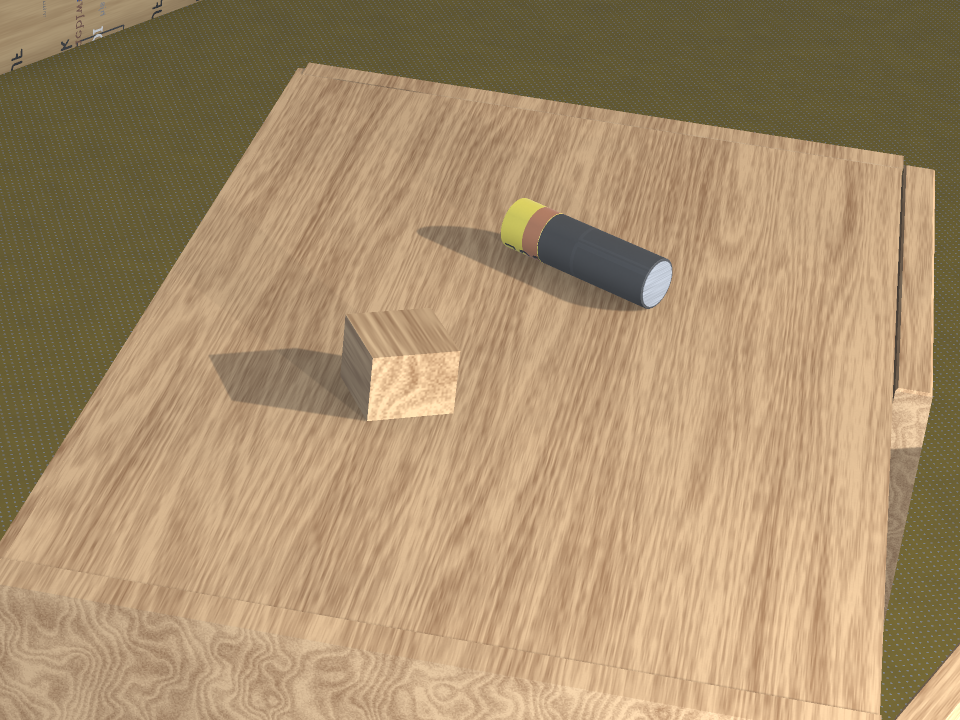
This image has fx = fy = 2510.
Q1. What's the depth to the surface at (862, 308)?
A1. 99.7 cm

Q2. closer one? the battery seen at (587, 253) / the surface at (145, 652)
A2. the surface at (145, 652)

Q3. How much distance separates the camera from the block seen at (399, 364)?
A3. 87.4 cm

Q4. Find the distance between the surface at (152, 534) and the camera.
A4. 80.4 cm

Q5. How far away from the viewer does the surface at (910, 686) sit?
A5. 310.6 cm

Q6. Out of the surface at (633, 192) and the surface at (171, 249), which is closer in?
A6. the surface at (633, 192)

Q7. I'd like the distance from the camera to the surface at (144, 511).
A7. 81.6 cm

